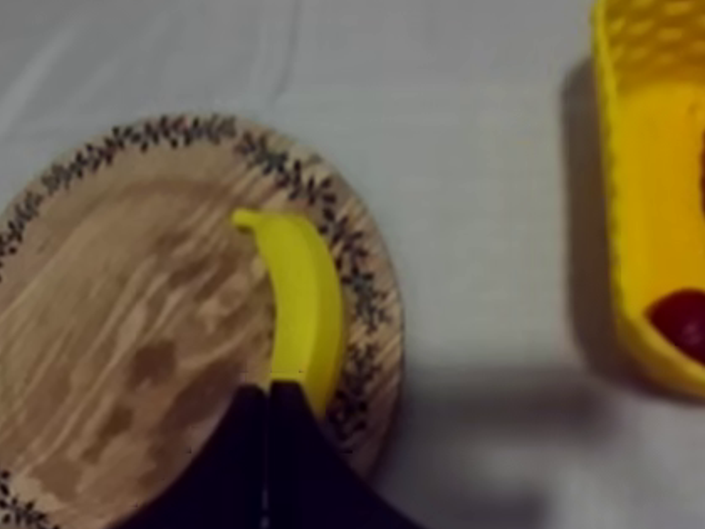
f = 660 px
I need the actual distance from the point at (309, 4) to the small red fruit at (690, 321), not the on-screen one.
322 mm.
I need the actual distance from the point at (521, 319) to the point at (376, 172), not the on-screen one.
120 mm.
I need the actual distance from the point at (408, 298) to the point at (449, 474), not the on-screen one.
96 mm.
